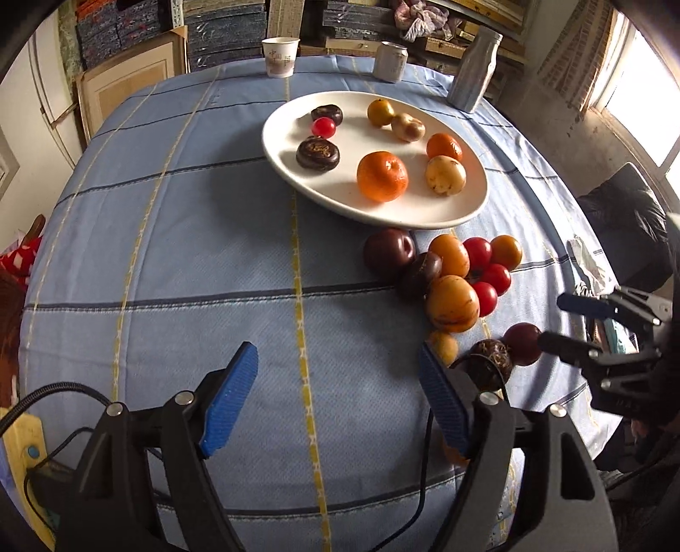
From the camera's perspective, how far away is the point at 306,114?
0.932ft

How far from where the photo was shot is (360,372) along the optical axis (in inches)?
6.95

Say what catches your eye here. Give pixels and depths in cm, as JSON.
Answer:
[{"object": "blue checked tablecloth", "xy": [169, 254], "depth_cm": 19.8}]

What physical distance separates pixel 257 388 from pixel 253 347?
0.067m

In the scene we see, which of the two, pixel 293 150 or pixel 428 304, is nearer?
pixel 428 304

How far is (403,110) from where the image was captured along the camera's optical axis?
1.022 feet

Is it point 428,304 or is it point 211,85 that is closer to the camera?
point 428,304

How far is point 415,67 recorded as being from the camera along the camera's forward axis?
478 mm

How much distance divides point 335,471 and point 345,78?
609mm

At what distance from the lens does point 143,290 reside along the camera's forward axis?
0.180 meters

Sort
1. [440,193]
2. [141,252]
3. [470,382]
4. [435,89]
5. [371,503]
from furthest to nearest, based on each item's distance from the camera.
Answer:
[435,89] > [440,193] > [141,252] > [371,503] > [470,382]

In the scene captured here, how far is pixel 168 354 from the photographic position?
162mm

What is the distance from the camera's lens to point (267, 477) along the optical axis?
13.4cm

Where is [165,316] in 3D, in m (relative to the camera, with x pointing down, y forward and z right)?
(0.029, 0.174, -0.135)

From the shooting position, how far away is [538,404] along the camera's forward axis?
169 mm

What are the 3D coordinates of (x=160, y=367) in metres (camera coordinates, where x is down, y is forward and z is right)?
(0.066, 0.156, -0.132)

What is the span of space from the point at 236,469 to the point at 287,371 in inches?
3.26

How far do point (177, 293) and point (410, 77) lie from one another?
0.662 meters
